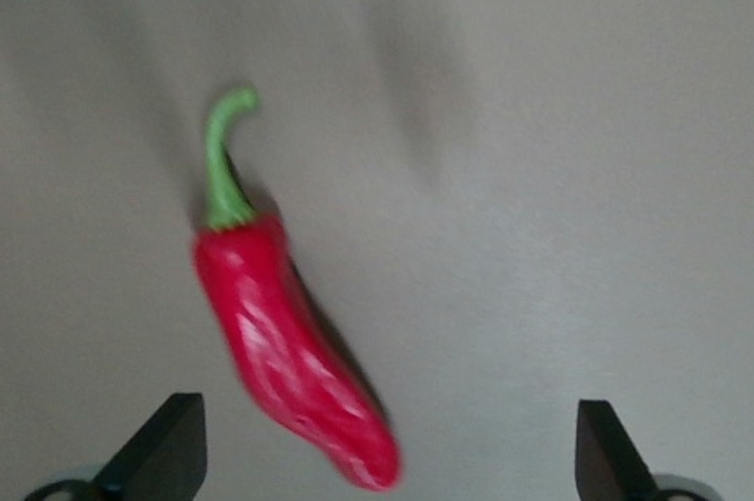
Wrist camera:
- What's the z-distance of the red chili pepper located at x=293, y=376 from the camera? A rough figure will do.
- ~225 millimeters
- How far do the fingertips need to slide left or right to match up with the red chili pepper? A rough figure will do.
- left by 39 millimeters
